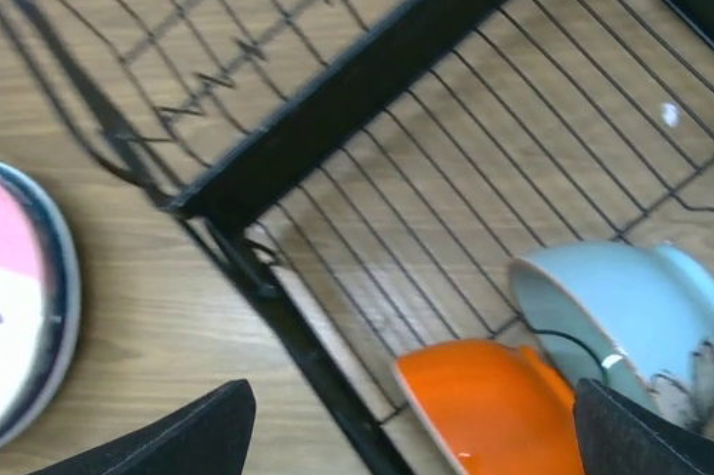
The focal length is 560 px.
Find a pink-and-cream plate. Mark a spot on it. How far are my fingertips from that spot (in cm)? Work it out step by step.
Where the fingertips would meet: at (410, 394), depth: about 14.9 cm
Pink-and-cream plate: at (24, 258), depth: about 36.7 cm
Forward = object depth - fingertip depth = 36.7 - 14.9 = 21.8 cm
Right of the fingertips: about -26.4 cm
Down from the fingertips: about -6.0 cm
Distance = sqrt(forward^2 + right^2 + down^2) = sqrt(21.8^2 + (-26.4)^2 + (-6.0)^2) = 34.8 cm
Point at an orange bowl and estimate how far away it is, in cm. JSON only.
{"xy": [491, 402], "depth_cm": 22.9}
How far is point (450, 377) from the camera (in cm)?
23.6
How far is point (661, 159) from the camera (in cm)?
32.5
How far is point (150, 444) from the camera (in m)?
0.100
